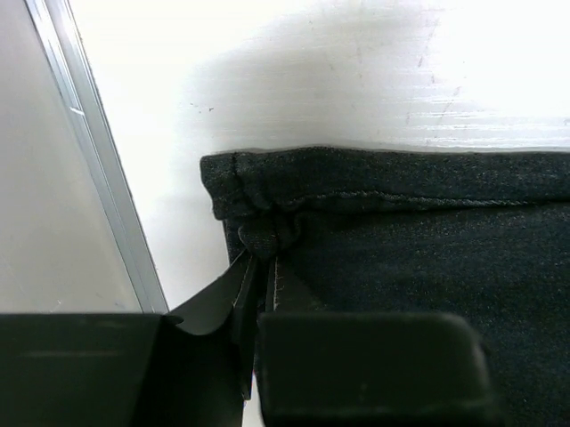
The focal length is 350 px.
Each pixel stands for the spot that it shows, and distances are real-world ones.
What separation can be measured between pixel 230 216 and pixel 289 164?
32 mm

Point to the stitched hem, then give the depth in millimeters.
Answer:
(383, 197), 121 millimeters

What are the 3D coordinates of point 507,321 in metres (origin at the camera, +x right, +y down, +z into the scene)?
(0.088, 0.040, 0.133)

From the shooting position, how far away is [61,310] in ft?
0.676

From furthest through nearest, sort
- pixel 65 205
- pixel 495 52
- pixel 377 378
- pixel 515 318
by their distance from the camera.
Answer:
pixel 65 205, pixel 515 318, pixel 495 52, pixel 377 378

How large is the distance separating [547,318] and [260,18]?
5.71 inches

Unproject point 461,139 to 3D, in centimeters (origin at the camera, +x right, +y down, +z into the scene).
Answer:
(5.7, -2.4, 10.7)

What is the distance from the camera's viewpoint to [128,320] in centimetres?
3.4

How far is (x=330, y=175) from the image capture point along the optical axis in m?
0.122

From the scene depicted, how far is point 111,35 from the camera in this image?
0.117 metres

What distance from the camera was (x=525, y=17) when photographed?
8.8 centimetres

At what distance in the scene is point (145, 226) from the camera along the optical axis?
164mm

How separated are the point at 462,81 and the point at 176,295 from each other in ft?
0.526

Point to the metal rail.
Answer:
[98, 179]

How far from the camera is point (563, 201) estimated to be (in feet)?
0.362

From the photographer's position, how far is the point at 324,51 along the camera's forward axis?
10.4cm

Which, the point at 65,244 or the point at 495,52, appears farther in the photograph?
the point at 65,244

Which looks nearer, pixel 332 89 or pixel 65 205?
pixel 332 89

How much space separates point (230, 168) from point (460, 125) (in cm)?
7.6
